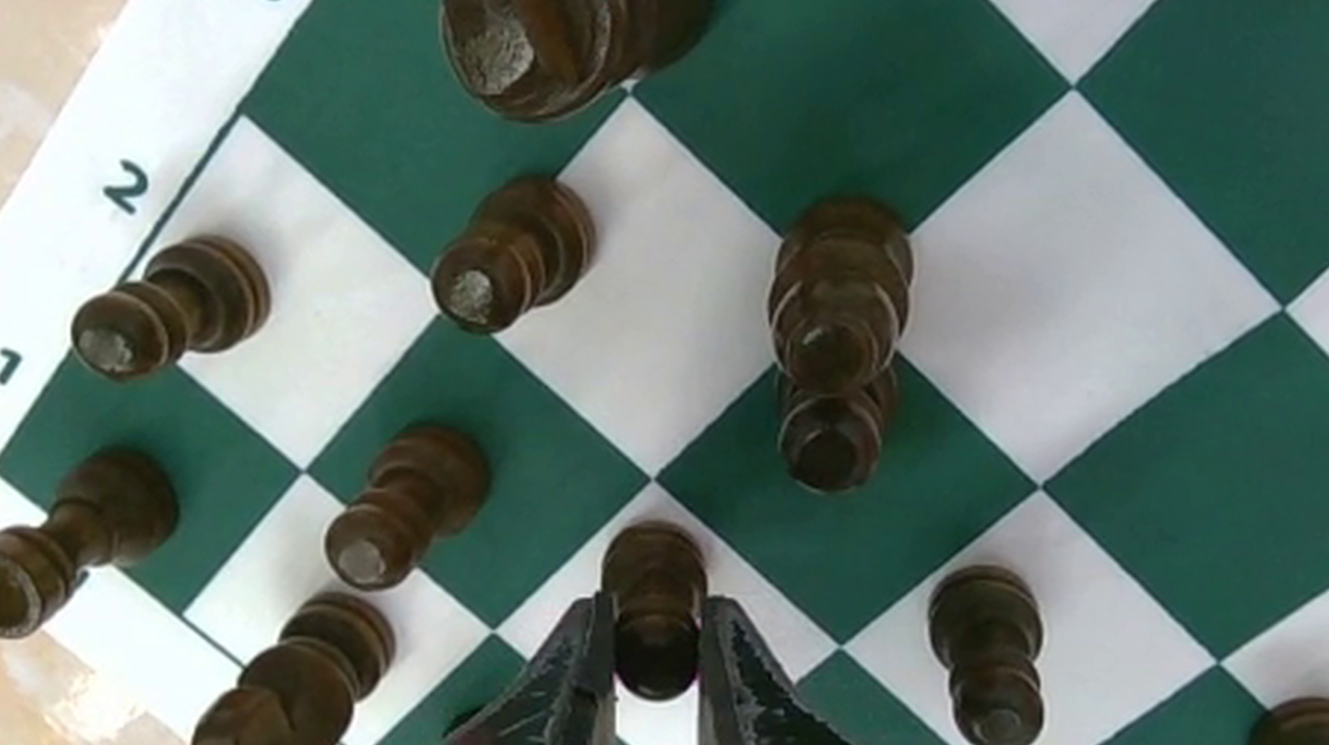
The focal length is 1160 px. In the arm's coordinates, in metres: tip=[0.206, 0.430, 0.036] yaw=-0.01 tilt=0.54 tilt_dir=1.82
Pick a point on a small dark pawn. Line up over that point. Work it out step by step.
Small dark pawn: pixel (201, 301)
Where the gripper would land: (676, 577)
Offset right in the image ≈ -0.062 m
Offset up in the image ≈ 0.037 m
Image right, in the arm's axes = (cos(yaw), sin(yaw)) = (cos(-0.01), sin(-0.01)) = (1.000, -0.010)
Image up, in the arm's axes = (-sin(yaw), cos(yaw)) = (0.010, 1.000)
Move = offset right * image right + offset up * image up = -0.062 * (1.000, -0.010) + 0.037 * (0.010, 1.000) = (-0.062, 0.038) m
New position = tip + move = (0.206, 0.430) + (-0.062, 0.038) = (0.144, 0.468) m
Length of the move = sqrt((-0.062)^2 + 0.038^2) = 0.073 m
Lined up before moving (within 0.02 m)? 0.073 >= 0.02, so no
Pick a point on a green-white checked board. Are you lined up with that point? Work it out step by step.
Green-white checked board: pixel (1268, 345)
Where the gripper would land: (676, 577)
Offset right in the image ≈ 0.074 m
Offset up in the image ≈ 0.037 m
Image right, in the arm's axes = (cos(yaw), sin(yaw)) = (cos(-0.01), sin(-0.01)) = (1.000, -0.010)
Image up, in the arm's axes = (-sin(yaw), cos(yaw)) = (0.010, 1.000)
Move = offset right * image right + offset up * image up = 0.074 * (1.000, -0.010) + 0.037 * (0.010, 1.000) = (0.074, 0.036) m
New position = tip + move = (0.206, 0.430) + (0.074, 0.036) = (0.280, 0.466) m
Length of the move = sqrt(0.074^2 + 0.036^2) = 0.082 m
Lined up (within 0.02 m)? 0.082 >= 0.02, so no
